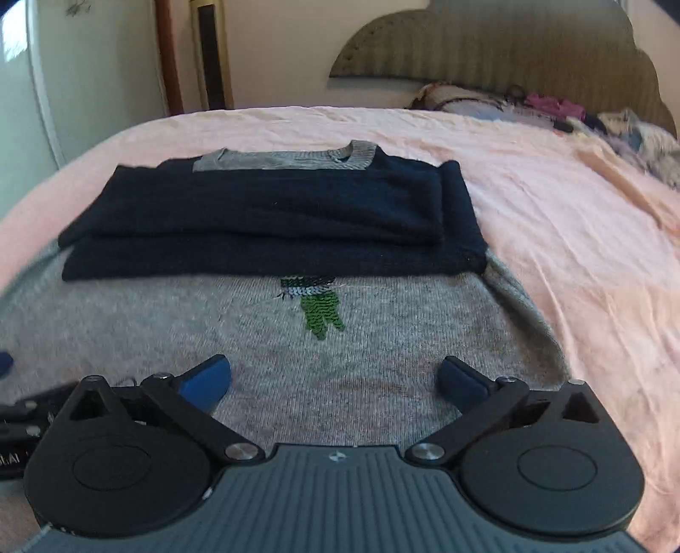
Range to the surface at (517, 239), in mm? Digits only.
217
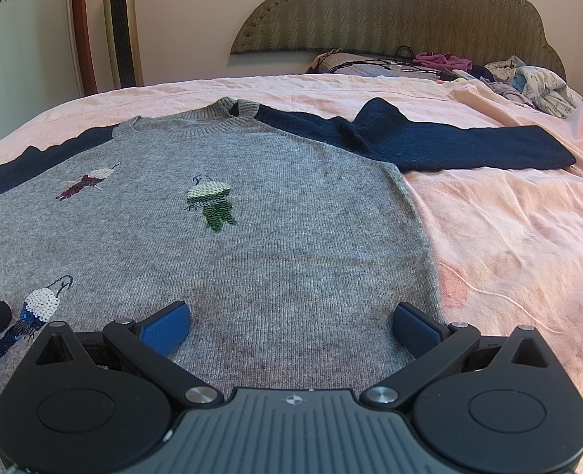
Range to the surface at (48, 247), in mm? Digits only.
187
